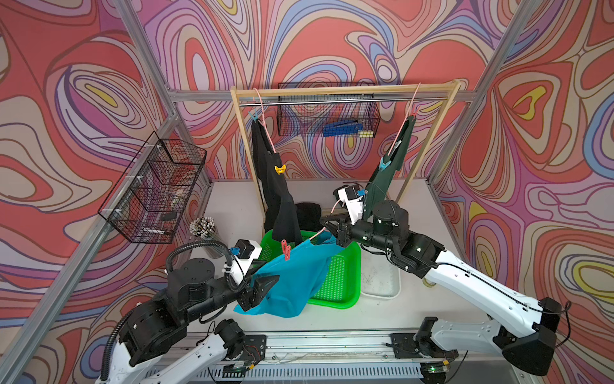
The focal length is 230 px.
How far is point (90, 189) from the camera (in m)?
0.600
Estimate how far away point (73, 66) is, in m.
0.552
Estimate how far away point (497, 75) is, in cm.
83.9
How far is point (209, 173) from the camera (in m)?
1.227
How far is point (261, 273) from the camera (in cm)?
56.5
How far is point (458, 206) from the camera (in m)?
1.054
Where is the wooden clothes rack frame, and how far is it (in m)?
(236, 92), 0.606 m
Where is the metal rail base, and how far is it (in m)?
(309, 358), 0.743 m
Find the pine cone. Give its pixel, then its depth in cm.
(194, 226), 82.3 cm
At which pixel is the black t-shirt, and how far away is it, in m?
(283, 219), 0.681 m
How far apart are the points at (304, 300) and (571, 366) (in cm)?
71.8
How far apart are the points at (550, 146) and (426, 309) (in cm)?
62.8
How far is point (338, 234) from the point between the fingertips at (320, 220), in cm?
7.0
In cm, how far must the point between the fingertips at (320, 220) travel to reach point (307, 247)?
8.2
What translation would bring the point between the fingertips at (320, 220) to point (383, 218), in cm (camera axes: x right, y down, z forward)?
12.0, -1.7, -17.0
